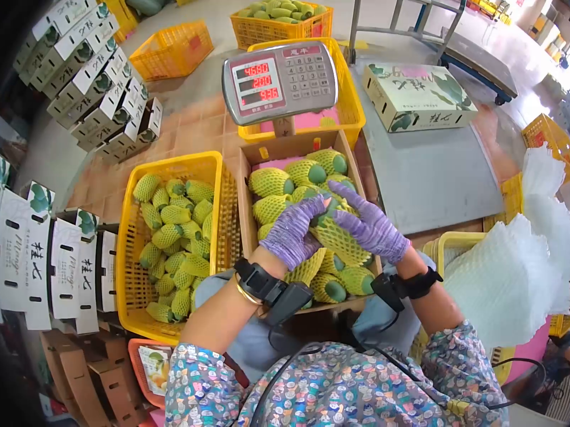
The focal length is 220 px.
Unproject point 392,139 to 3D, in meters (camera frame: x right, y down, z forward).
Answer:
(0.384, -0.273, 0.691)

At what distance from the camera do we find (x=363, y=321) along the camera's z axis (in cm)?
45.0

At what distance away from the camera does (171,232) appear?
724 millimetres

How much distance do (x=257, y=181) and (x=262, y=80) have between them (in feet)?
0.795

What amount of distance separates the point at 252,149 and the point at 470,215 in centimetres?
81.0

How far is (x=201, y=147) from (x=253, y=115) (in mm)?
726

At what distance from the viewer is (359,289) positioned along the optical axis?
0.415 m

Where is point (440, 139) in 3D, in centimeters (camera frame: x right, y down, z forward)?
(60.5, -29.9, 66.7)

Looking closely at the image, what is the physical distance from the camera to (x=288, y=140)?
0.563 meters

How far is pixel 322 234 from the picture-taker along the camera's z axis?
304 mm

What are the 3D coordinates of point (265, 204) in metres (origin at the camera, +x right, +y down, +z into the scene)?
(-0.047, -0.020, 0.512)

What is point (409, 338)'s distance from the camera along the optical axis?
0.361m

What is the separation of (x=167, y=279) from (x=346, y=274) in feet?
2.243

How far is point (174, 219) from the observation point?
73.2 centimetres

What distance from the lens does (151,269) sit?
0.719 meters

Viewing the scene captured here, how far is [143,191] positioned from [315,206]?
0.696 metres

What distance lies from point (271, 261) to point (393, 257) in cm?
16.4

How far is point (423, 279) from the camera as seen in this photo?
0.829 feet
